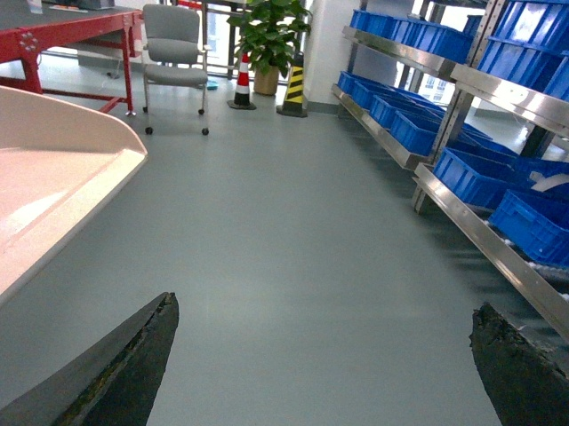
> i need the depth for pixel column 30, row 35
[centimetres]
159.6 centimetres
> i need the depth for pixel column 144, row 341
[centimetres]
8.0 centimetres
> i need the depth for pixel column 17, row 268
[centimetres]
19.5 centimetres
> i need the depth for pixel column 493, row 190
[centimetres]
174.2 centimetres
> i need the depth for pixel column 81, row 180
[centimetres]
27.8 centimetres
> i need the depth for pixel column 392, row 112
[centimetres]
260.6 centimetres
